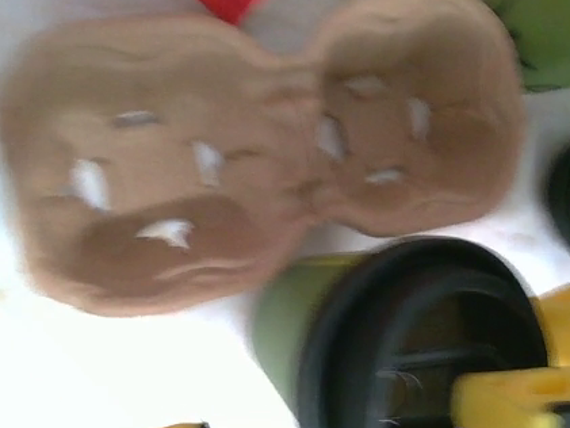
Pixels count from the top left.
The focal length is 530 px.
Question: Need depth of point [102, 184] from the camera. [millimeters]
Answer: About 226 mm

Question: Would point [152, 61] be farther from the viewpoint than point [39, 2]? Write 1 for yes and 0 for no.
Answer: 0

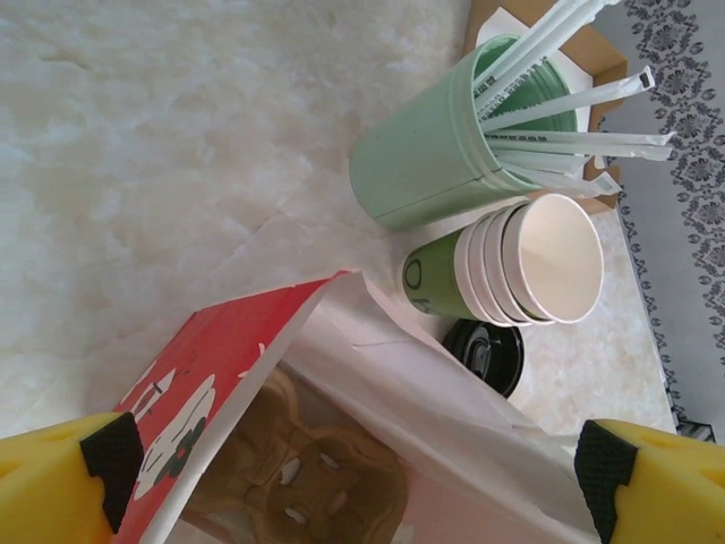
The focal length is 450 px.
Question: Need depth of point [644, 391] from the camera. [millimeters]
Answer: About 589 mm

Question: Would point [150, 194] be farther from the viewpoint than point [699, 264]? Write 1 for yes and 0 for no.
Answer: 0

